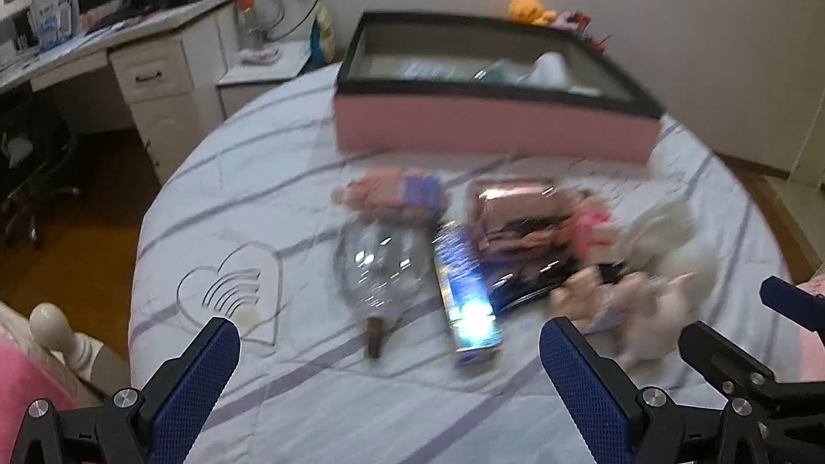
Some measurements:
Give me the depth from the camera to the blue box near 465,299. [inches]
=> I'd say 6.3 inches.
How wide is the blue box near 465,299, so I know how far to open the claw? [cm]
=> I'd say 2.2 centimeters.
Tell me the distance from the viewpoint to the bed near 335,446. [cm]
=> I'd say 12.2 centimeters.
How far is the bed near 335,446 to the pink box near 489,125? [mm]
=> About 227 millimeters, straight-line.
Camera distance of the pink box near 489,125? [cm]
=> 25.4 centimeters or so.
